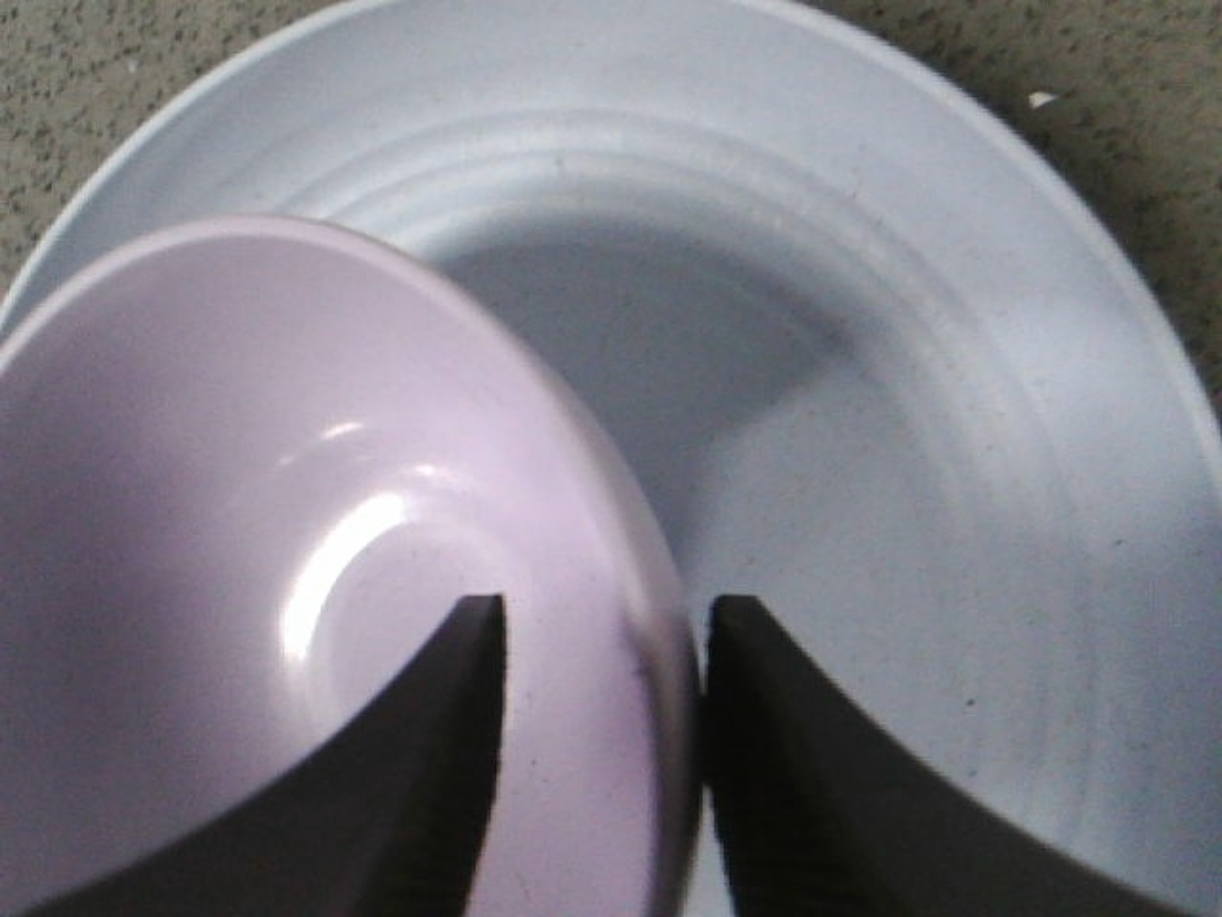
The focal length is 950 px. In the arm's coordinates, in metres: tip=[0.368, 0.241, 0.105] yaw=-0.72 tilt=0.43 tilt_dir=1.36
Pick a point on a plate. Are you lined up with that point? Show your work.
Plate: at (902, 402)
Going straight down, the gripper lands at: (609, 663)
Gap right in the picture ≈ 0.039 m
Gap up in the picture ≈ 0.036 m
Picture right, in the arm's axes = (cos(yaw), sin(yaw)) = (cos(-0.72), sin(-0.72)) = (0.752, -0.659)
Picture up, in the arm's axes = (-sin(yaw), cos(yaw)) = (0.659, 0.752)
Move = gap right × picture right + gap up × picture up = 0.039 × (0.752, -0.659) + 0.036 × (0.659, 0.752) = (0.053, 0.001) m
New position = tip + move = (0.368, 0.241) + (0.053, 0.001) = (0.421, 0.242) m
Length of the move = √(0.053² + 0.001²) = 0.053 m
Lined up (within 0.02 m)? 0.053 ≥ 0.02, so no
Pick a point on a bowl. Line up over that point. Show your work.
Bowl: at (277, 444)
Going straight down, the gripper lands at: (609, 663)
Gap right in the picture ≈ -0.069 m
Gap up in the picture ≈ 0.026 m
Picture right, in the arm's axes = (cos(yaw), sin(yaw)) = (cos(-0.72), sin(-0.72)) = (0.752, -0.659)
Picture up, in the arm's axes = (-sin(yaw), cos(yaw)) = (0.659, 0.752)
Move = gap right × picture right + gap up × picture up = -0.069 × (0.752, -0.659) + 0.026 × (0.659, 0.752) = (-0.035, 0.065) m
New position = tip + move = (0.368, 0.241) + (-0.035, 0.065) = (0.333, 0.306) m
Length of the move = √((-0.035)² + 0.065²) = 0.074 m
Already lined up (within 0.02 m)? 0.074 ≥ 0.02, so no
